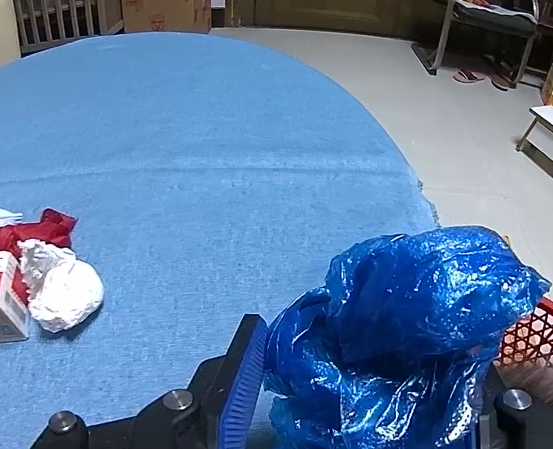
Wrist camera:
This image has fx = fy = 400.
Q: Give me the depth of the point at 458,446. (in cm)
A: 6.8 cm
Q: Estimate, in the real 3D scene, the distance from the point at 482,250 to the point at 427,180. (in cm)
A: 136.7 cm
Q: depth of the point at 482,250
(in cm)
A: 8.6 cm
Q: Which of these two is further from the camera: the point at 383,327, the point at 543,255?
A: the point at 543,255
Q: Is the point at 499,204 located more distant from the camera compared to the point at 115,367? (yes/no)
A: yes
